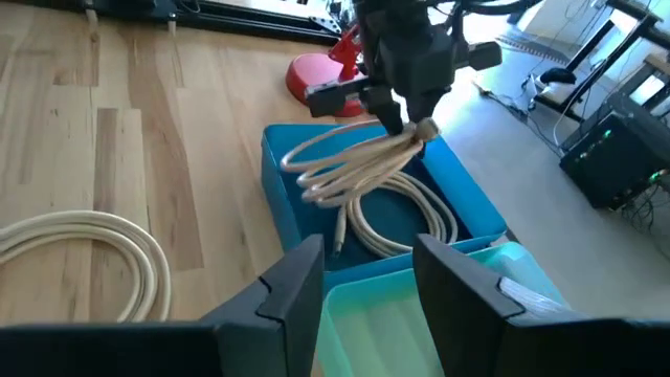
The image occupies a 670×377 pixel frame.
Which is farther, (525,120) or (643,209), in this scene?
(525,120)

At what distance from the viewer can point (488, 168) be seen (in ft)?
7.437

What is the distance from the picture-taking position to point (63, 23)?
1.556 feet

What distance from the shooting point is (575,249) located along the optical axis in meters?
1.990

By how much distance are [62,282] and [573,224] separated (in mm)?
2541

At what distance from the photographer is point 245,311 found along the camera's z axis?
60 millimetres

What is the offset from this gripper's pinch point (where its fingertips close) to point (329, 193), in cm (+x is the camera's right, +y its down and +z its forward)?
(-2.2, -1.4, 21.6)

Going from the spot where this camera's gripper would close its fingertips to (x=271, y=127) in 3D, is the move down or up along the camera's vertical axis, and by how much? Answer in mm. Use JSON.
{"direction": "up", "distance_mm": 86}

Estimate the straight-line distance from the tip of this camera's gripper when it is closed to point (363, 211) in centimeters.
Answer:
31.9

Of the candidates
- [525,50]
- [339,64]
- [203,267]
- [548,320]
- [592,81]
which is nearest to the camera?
[548,320]

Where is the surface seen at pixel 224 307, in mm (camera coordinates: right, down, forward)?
(-21, 22, 62)

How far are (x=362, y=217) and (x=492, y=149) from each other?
234.3cm

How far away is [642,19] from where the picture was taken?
2.558 metres

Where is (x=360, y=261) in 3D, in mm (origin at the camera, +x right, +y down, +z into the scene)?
(21, 81, 377)

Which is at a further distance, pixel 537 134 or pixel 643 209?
pixel 537 134

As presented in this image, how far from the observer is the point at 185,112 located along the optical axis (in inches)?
17.40

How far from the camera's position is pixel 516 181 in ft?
7.427

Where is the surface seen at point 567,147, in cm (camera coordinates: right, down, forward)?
(180.5, -33.1, 268.4)

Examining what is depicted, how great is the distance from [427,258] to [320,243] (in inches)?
1.17

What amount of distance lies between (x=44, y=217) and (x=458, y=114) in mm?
2686

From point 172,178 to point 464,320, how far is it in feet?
1.203

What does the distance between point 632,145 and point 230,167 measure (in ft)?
8.824

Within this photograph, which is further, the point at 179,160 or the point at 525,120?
the point at 525,120

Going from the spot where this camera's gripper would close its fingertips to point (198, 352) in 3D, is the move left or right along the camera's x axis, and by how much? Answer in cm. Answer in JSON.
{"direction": "left", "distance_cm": 2.6}

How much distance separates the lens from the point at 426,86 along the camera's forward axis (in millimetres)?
264

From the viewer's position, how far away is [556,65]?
3.513 meters

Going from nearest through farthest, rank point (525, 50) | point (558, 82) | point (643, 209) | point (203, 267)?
point (203, 267), point (643, 209), point (558, 82), point (525, 50)
